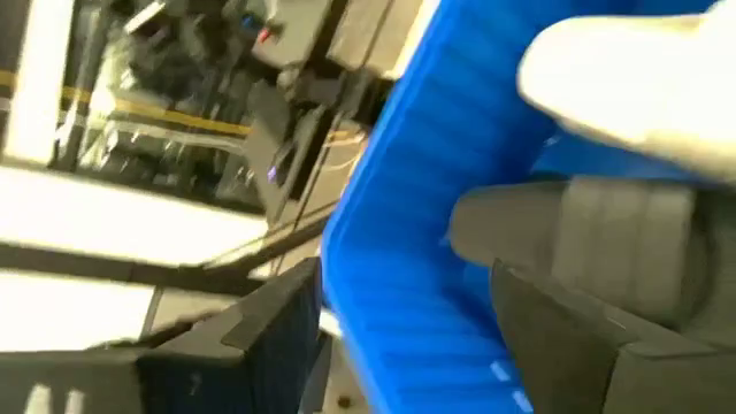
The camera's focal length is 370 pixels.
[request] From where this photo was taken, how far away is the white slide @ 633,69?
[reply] From the viewpoint of this photo, the white slide @ 633,69 is 25.2 centimetres away.
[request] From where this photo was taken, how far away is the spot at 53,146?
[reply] From the viewpoint of this photo, the spot at 53,146 is 265.5 centimetres away.
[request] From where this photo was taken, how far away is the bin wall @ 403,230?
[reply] From the viewpoint of this photo, the bin wall @ 403,230 is 39.3 centimetres away.
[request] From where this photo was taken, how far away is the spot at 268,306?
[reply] From the viewpoint of this photo, the spot at 268,306 is 7.2 centimetres away.
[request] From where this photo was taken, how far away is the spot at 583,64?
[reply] From the viewpoint of this photo, the spot at 583,64 is 28.3 centimetres away.
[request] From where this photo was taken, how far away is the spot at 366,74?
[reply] From the viewpoint of this photo, the spot at 366,74 is 56.5 centimetres away.
